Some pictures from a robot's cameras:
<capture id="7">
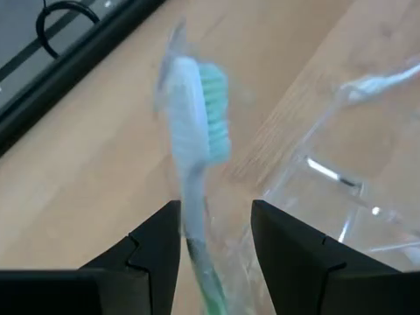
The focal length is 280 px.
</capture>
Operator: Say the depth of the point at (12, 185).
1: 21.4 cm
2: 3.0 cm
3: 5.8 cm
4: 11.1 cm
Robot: 1
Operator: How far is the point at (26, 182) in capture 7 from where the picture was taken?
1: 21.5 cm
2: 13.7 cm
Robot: 1
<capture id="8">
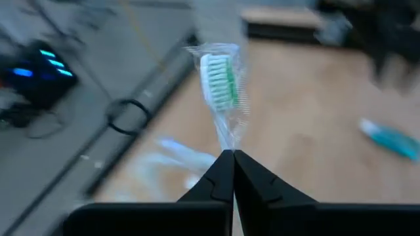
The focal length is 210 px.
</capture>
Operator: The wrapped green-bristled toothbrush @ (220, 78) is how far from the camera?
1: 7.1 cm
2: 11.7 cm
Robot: 2
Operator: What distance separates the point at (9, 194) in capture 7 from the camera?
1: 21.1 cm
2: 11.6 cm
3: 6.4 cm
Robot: 1
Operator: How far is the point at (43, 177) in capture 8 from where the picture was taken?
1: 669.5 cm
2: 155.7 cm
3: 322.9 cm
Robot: 2
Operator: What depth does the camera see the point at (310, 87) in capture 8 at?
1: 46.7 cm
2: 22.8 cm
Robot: 1
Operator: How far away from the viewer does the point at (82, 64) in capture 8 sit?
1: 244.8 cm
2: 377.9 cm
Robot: 1
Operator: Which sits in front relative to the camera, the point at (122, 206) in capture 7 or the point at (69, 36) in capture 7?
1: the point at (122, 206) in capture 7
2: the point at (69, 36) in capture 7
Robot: 1
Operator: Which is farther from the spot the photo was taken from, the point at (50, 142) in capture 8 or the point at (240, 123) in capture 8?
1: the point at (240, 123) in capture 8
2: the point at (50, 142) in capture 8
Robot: 2
